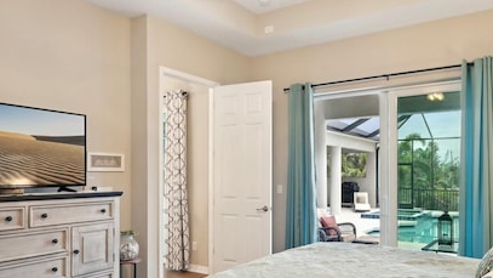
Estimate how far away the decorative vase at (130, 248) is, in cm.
350.2
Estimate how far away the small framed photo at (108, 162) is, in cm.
366.6
